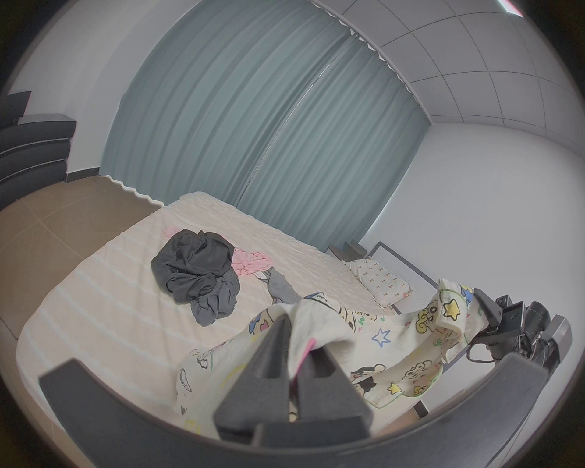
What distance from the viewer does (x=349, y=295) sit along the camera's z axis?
1019 mm

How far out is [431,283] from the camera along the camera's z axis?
1084mm

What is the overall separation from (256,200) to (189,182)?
697mm

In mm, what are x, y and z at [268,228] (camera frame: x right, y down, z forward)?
(-195, -46, 1332)

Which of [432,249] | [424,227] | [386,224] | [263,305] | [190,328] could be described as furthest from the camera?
[386,224]

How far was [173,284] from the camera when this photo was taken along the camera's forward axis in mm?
331

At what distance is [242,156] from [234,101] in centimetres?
53.7

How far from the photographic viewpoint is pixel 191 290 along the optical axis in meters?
0.355

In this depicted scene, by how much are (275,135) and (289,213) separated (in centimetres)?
81.6

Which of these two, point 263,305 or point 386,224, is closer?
point 263,305

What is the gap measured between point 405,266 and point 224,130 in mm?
2209

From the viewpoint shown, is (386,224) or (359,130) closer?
(359,130)

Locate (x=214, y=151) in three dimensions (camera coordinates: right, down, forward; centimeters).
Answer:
(-71.7, -77.0, 128.4)

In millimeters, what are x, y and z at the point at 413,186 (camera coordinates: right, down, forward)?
(1561, -603, 1662)

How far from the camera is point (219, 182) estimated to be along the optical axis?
1414mm

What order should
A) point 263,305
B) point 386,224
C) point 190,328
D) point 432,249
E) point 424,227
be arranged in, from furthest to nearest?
1. point 386,224
2. point 424,227
3. point 432,249
4. point 263,305
5. point 190,328

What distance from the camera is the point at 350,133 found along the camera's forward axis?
1.476m

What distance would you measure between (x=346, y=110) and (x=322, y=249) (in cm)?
165.7

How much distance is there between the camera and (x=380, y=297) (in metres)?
1.199

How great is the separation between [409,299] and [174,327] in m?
1.707

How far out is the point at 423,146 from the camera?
1.646 m

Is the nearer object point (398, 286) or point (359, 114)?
point (398, 286)

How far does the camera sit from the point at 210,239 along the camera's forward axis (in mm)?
497
